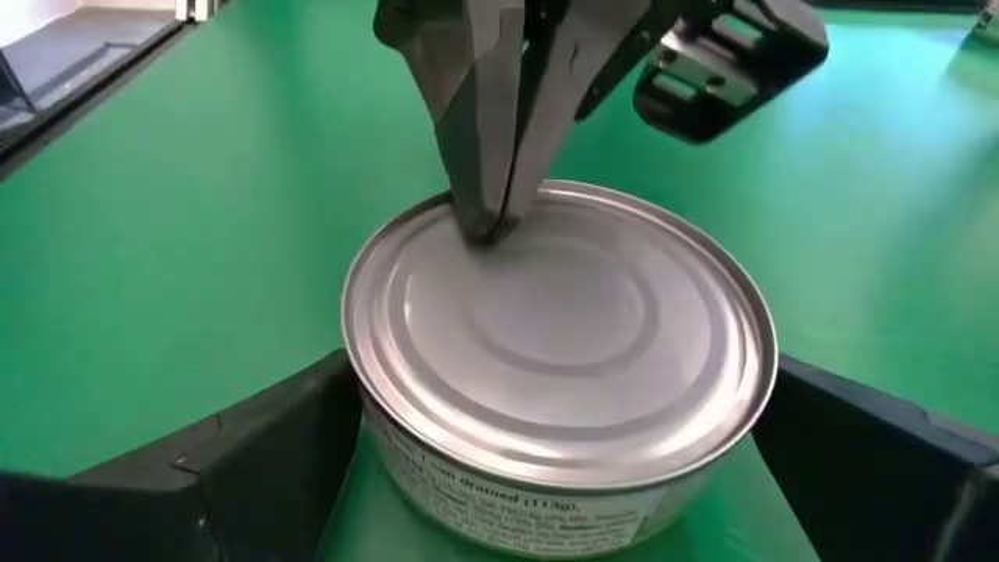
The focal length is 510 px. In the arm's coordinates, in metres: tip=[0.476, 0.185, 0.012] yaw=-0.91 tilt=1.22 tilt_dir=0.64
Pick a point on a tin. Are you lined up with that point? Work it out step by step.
Tin: at (556, 337)
Where the gripper would land if lowered vertically: (554, 369)
Gap right in the picture ≈ -0.002 m
Gap up in the picture ≈ -0.004 m
Picture right, in the arm's axes = (cos(yaw), sin(yaw)) = (cos(-0.91), sin(-0.91)) = (0.614, -0.790)
Picture up, in the arm's axes = (-sin(yaw), cos(yaw)) = (0.790, 0.614)
Move = gap right * picture right + gap up * picture up = -0.002 * (0.614, -0.790) + (-0.004) * (0.790, 0.614) = (-0.004, -0.001) m
Goal = tip + move = (0.476, 0.185) + (-0.004, -0.001) = (0.472, 0.184) m
Distance to move = sqrt((-0.004)^2 + (-0.001)^2) = 0.004 m
Lined up (within 0.02 m)? 0.004 < 0.02, so yes
